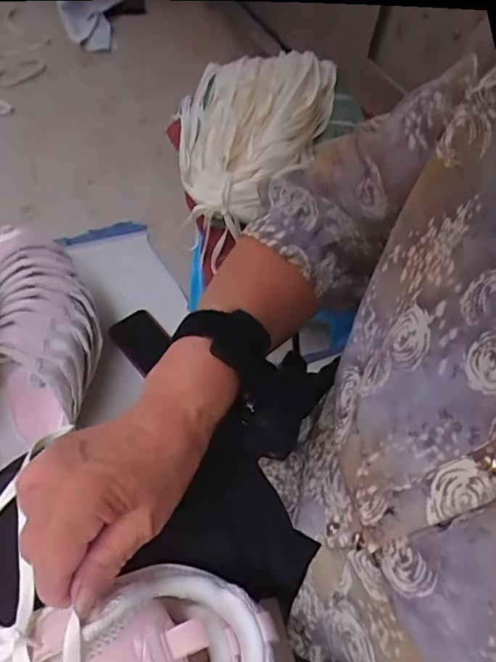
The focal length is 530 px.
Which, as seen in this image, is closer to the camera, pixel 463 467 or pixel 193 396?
pixel 463 467

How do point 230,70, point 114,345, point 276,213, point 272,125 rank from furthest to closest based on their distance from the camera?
1. point 114,345
2. point 230,70
3. point 272,125
4. point 276,213

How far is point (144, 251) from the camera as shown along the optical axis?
1.16m

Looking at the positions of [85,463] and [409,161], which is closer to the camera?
[85,463]

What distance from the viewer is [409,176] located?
0.977 ft

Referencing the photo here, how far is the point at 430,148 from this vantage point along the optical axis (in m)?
0.29

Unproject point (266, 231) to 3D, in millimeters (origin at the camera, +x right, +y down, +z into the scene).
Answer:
(12, -64, 338)

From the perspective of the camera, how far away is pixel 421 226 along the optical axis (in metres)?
0.28

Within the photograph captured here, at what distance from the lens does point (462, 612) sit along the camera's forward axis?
0.717 ft

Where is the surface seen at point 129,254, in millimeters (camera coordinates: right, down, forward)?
(-256, -165, 1143)

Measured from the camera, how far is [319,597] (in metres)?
0.33

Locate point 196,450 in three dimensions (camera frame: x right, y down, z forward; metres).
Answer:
(-0.028, 0.065, 0.289)

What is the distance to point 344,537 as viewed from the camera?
30.6 centimetres

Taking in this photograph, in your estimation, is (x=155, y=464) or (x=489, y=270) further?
(x=155, y=464)

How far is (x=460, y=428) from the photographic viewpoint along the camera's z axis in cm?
23.7

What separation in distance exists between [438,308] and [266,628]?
203 millimetres

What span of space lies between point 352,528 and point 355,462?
56 millimetres

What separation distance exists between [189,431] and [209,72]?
69.6cm

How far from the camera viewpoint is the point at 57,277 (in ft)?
2.77

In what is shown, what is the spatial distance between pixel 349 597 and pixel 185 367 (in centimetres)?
16.7

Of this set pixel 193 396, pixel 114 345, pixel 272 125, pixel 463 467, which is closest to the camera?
pixel 463 467

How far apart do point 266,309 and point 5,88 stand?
52.76 inches

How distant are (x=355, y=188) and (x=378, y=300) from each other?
0.253 ft
